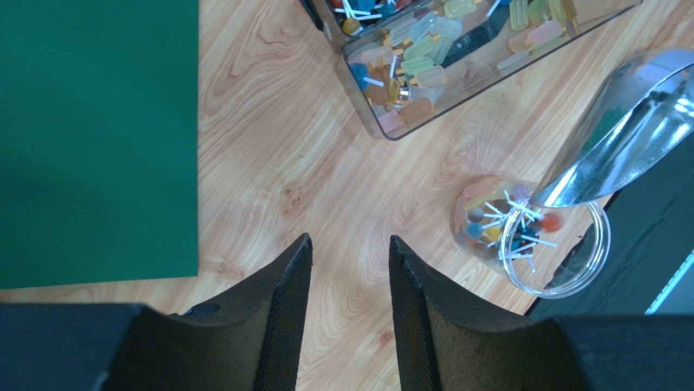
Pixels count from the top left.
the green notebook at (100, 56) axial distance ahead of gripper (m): 0.179
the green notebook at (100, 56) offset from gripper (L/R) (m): left: 0.199
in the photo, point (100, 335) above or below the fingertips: below
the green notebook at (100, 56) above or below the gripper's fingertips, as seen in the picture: above
